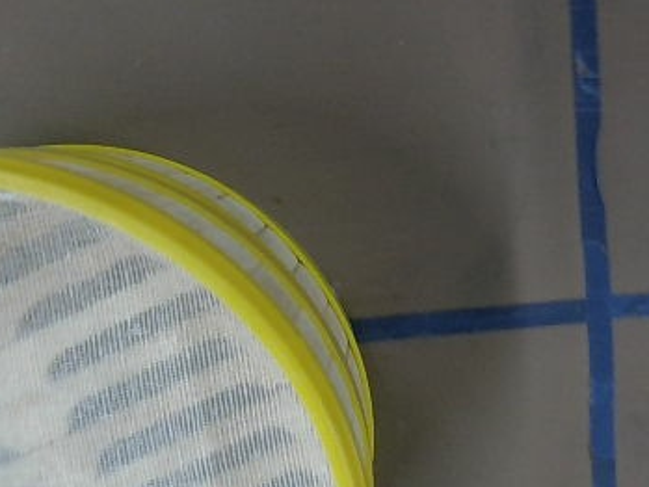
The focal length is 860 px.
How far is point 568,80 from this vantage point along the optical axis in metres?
0.32

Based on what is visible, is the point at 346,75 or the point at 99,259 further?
the point at 346,75

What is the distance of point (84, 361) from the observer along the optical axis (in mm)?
260

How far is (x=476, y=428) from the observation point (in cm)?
33.8

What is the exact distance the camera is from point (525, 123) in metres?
0.33

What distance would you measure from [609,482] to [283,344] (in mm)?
184

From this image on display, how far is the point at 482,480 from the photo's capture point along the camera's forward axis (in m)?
0.34

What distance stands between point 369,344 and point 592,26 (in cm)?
14.5

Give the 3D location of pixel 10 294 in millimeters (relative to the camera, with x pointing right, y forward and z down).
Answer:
(-90, 255, 15)

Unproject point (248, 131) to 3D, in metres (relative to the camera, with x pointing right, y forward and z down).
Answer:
(-0.028, 0.332, -0.042)

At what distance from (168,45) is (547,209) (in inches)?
6.07

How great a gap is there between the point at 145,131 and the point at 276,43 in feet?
0.19

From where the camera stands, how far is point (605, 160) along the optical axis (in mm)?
324

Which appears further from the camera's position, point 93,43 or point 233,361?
point 93,43

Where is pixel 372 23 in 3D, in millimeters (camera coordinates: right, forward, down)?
(18, 325, -81)

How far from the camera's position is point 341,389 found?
24.9 centimetres

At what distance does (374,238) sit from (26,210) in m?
0.13

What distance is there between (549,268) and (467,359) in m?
0.05

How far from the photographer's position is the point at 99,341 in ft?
0.85

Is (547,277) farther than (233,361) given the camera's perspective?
Yes

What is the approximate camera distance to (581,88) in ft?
1.06
